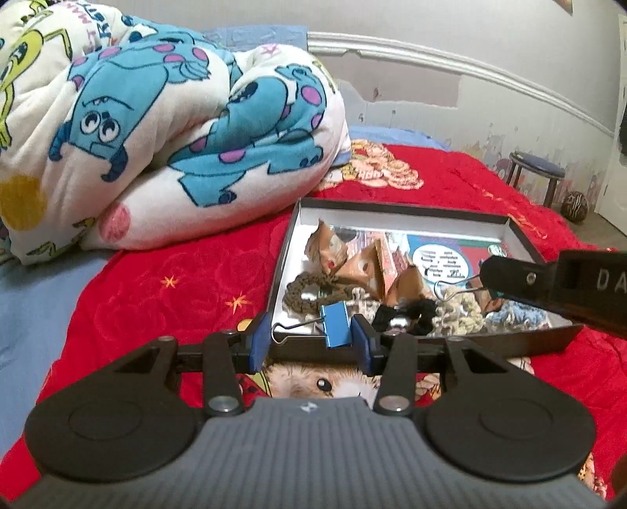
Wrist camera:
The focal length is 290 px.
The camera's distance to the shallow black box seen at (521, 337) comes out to 19.5 centimeters.
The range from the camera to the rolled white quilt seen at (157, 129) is 30.3 centimeters.
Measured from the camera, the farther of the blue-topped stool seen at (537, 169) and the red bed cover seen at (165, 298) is the blue-topped stool.
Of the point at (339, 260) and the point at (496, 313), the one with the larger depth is the point at (339, 260).
